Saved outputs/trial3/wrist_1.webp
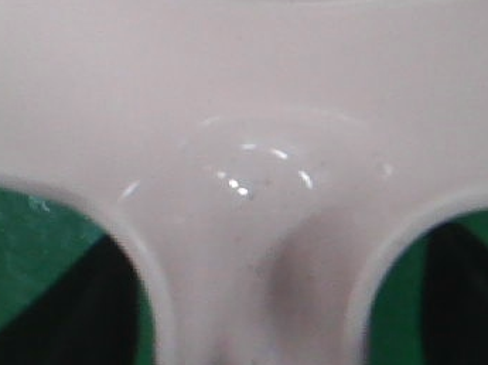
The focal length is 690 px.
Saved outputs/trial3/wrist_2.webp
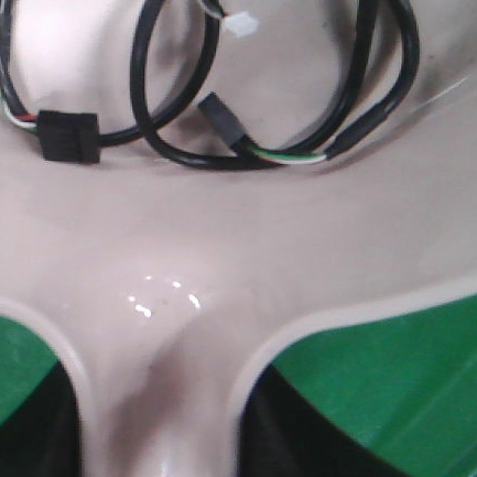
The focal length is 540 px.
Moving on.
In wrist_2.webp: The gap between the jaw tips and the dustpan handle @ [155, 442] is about 0.025 meters.
